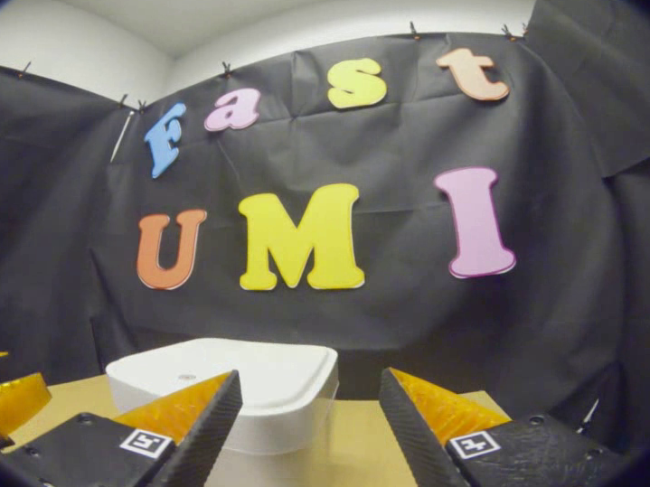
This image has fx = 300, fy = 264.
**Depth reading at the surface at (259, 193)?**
about 0.804 m

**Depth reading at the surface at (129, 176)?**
about 1.006 m

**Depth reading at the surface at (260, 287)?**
about 0.753 m

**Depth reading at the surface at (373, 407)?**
about 0.594 m

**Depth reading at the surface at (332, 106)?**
about 0.803 m

